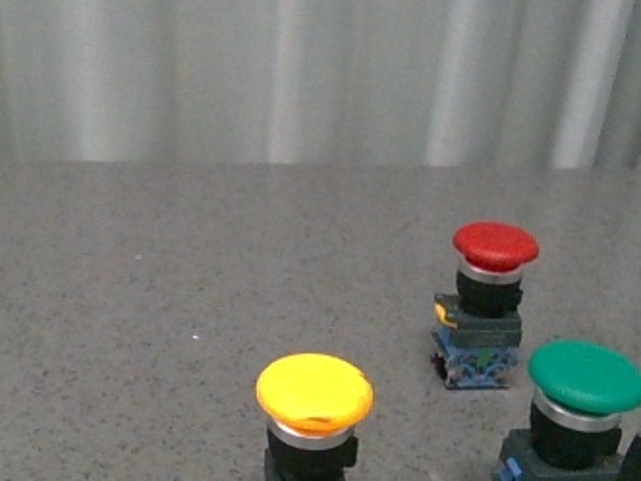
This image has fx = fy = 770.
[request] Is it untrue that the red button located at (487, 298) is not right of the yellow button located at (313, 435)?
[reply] Yes
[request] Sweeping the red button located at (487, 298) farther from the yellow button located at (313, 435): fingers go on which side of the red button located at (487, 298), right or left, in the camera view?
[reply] Left
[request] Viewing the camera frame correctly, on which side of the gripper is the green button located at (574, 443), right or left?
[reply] Right
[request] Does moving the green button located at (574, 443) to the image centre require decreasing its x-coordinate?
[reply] Yes
